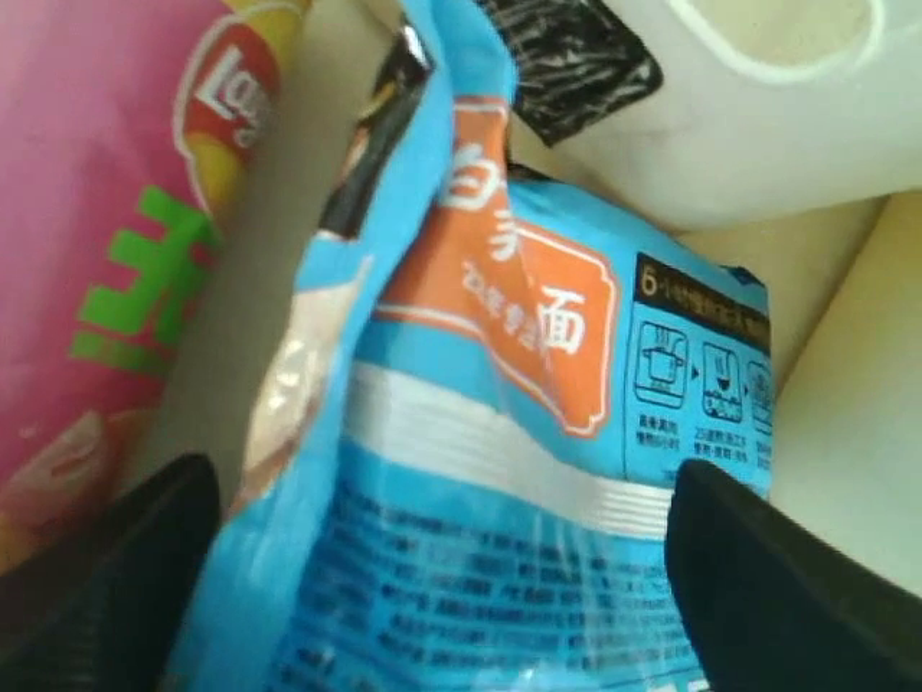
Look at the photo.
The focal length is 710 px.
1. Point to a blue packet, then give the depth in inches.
x=476, y=549, 3.7 in
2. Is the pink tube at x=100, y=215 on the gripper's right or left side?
Left.
